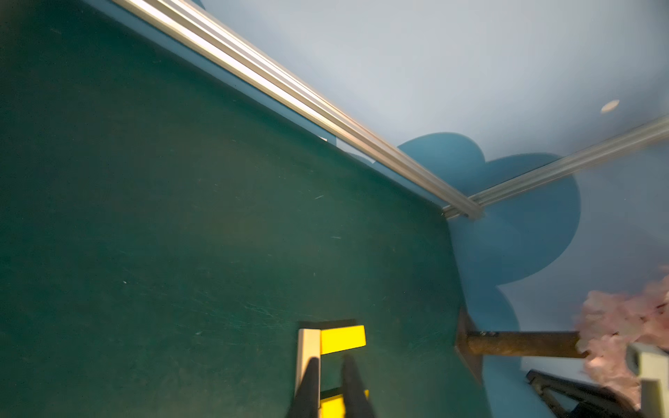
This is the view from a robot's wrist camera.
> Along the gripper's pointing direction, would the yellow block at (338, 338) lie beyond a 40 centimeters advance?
No.
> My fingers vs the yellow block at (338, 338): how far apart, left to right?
Right: 1.0 centimeters.
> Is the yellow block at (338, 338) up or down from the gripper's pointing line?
Down.
